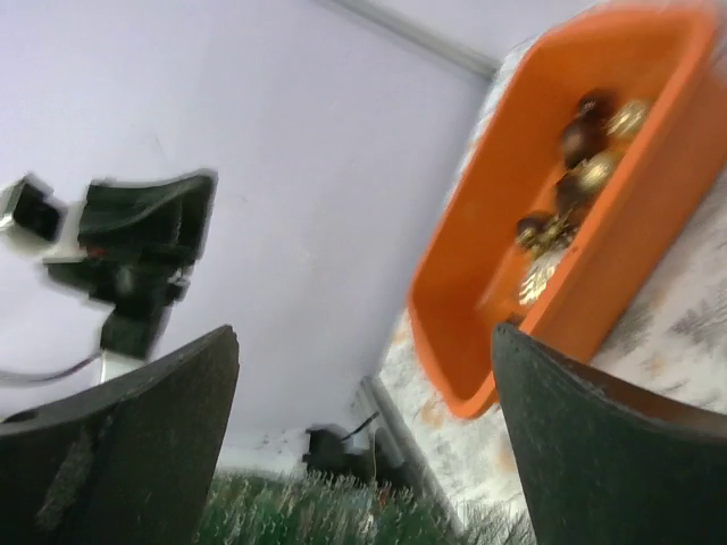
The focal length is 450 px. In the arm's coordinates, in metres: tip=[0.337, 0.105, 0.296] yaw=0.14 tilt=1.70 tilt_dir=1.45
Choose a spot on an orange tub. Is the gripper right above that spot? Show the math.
Orange tub: at (637, 51)
Spot straight below the gripper: right of the image
Gap right in the image ~ 0.154 m, after correcting for the viewing angle (in raw pixels, the point is left of the landing spot)
Gap up in the image ~ 0.312 m
Image right, in the arm's axes = (cos(yaw), sin(yaw)) = (cos(0.14), sin(0.14)) = (0.990, 0.140)
Image up, in the arm's axes = (-sin(yaw), cos(yaw)) = (-0.140, 0.990)
Move = gap right * image right + gap up * image up = 0.154 * (0.990, 0.140) + 0.312 * (-0.140, 0.990) = (0.109, 0.330) m
Target = tip + move = (0.337, 0.105) + (0.109, 0.330) = (0.446, 0.435) m
Distance to move = sqrt(0.109**2 + 0.330**2) = 0.348 m
Lined up (within 0.02 m)? 0.348 >= 0.02, so no
